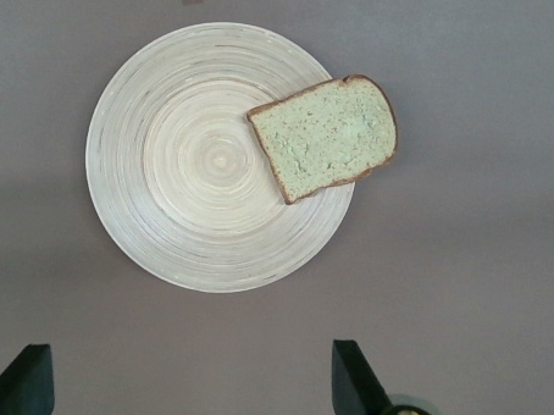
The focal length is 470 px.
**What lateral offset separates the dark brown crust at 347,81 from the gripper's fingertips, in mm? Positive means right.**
+136

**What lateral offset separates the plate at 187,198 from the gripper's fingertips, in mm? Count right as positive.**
-34

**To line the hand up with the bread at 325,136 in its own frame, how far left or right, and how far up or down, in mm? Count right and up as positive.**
(+117, +71)

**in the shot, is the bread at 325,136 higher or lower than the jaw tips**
Higher

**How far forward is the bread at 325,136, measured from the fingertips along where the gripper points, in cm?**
34.9

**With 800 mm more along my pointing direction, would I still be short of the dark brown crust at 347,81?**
Nope

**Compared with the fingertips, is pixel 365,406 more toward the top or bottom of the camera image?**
Bottom

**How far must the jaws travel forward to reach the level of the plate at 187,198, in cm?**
39.4

